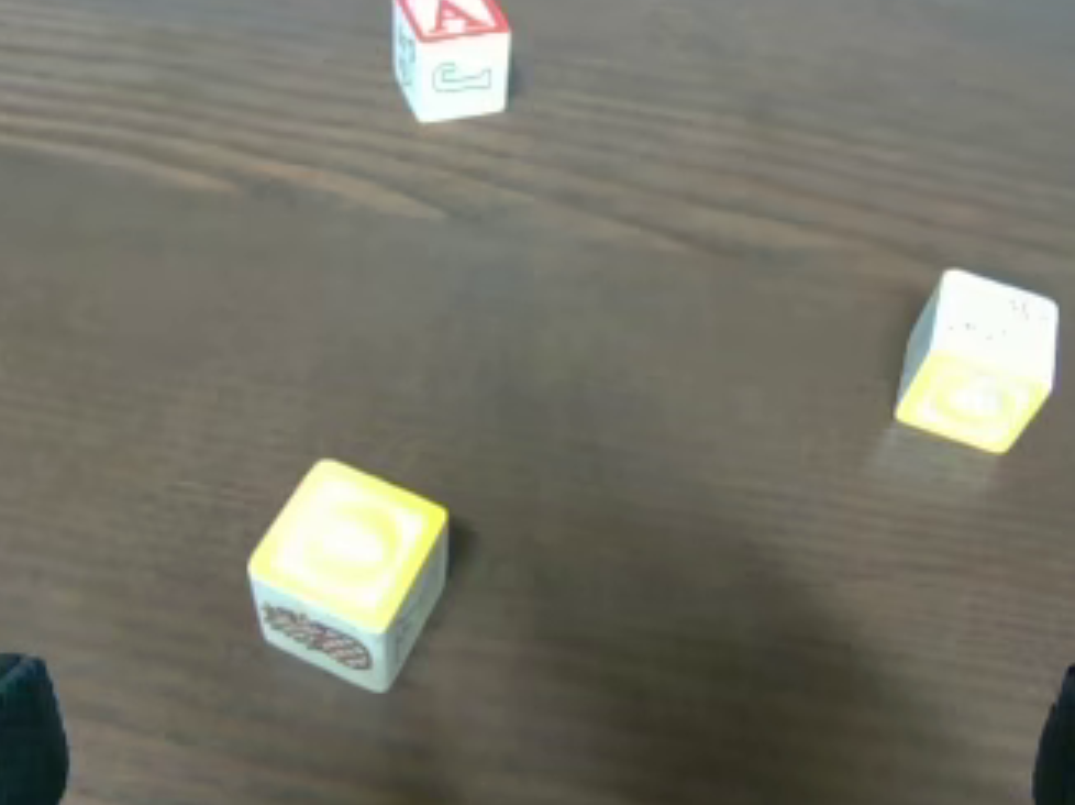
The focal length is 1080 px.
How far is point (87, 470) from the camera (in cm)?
24.9
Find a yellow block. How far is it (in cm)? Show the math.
Position in the image: (347, 546)
Opposite edges: (285, 510), (412, 574)
Apparent size = √((412 − 285)² + (574 − 510)²) = 142 px
Physical size ≈ 2.9 cm
Distance = focal length × physical size ÷ apparent size = 1080 × 2.9 ÷ 142 = 22.1 cm
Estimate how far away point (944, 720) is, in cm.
22.8
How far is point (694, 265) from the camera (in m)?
0.312
